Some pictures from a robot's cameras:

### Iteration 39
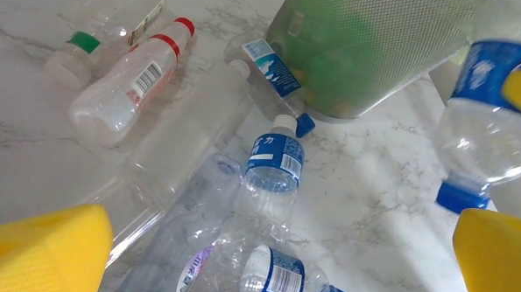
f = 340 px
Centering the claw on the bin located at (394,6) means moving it 11 cm to the right and 0 cm up.

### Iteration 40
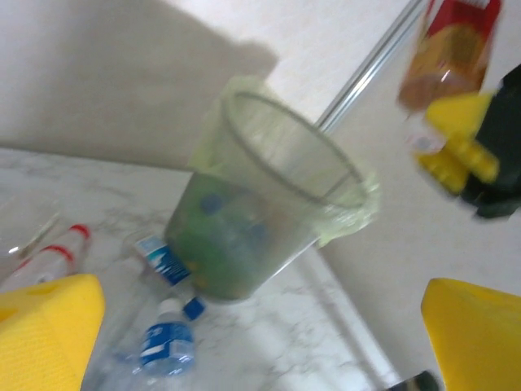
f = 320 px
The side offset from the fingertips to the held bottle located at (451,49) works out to 14 cm to the right.
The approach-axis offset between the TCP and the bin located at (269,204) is 28 cm.

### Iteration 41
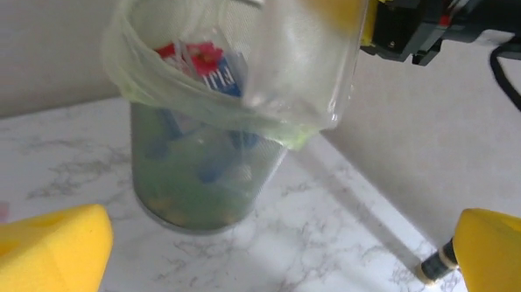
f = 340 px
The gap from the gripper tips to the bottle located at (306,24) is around 14 cm.
